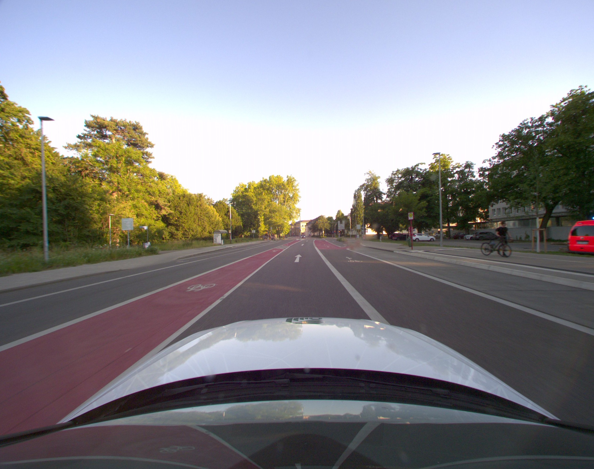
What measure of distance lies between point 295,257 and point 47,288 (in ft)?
35.2

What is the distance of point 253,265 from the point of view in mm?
10806

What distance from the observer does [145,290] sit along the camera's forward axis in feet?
21.2

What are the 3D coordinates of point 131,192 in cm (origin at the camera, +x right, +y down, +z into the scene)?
(-2478, -581, 3243)

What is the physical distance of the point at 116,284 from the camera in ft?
25.7

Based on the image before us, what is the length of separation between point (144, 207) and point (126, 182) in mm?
4029

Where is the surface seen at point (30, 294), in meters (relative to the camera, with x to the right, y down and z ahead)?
(-8.38, 1.88, 6.87)

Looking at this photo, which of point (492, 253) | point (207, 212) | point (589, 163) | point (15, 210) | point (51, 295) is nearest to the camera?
point (51, 295)

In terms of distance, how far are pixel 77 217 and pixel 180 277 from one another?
2403 cm

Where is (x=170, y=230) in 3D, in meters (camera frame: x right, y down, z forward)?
(-38.00, -0.86, 64.48)

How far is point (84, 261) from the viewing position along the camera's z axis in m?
14.6

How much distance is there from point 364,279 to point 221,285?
4.52 metres

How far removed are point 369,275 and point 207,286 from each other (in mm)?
5467

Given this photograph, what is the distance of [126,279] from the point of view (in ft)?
28.9

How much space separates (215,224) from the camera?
2990 inches

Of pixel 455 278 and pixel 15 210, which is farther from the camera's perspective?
pixel 15 210

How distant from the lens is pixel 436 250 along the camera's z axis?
16.0 m

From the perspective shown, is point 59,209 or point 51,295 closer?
point 51,295

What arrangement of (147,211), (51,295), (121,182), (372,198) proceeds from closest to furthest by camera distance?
1. (51,295)
2. (121,182)
3. (147,211)
4. (372,198)

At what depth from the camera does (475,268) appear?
915 cm

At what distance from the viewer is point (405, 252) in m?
17.1

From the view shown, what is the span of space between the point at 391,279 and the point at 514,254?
916 centimetres

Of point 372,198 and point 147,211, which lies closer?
point 147,211
